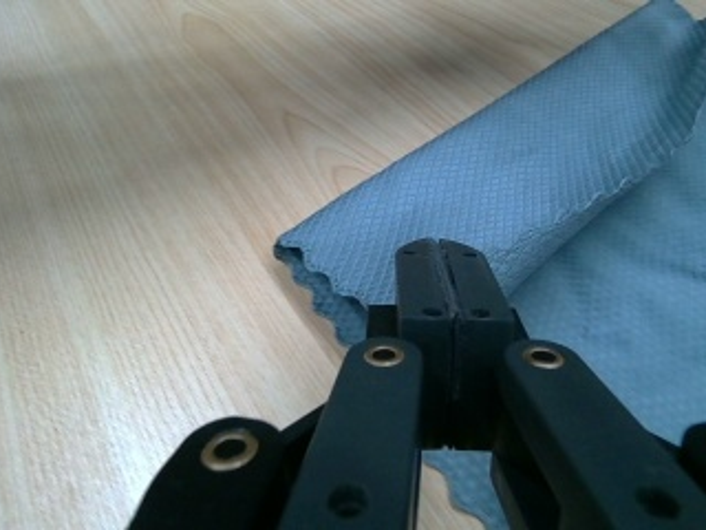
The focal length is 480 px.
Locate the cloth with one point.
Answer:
(548, 166)

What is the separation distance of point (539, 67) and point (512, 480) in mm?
220

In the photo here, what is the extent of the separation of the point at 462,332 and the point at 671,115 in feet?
0.57

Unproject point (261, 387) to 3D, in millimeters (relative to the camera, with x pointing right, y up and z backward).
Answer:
(-26, -35, -140)

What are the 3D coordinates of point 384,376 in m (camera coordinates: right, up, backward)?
(0.005, -0.016, -0.069)

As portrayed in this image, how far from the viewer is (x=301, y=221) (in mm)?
169

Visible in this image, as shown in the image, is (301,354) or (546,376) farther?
(301,354)

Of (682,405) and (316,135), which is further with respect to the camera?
(316,135)

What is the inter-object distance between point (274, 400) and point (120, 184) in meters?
0.12

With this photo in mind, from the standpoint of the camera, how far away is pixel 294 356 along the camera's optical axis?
146mm

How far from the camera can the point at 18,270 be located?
178 millimetres

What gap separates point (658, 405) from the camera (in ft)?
0.41

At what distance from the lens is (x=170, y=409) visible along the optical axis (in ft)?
0.46

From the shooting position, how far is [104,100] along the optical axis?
243 millimetres

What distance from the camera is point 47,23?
11.70 inches

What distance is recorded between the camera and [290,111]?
225mm

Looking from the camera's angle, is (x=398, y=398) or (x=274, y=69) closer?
(x=398, y=398)

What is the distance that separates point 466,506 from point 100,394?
107 millimetres
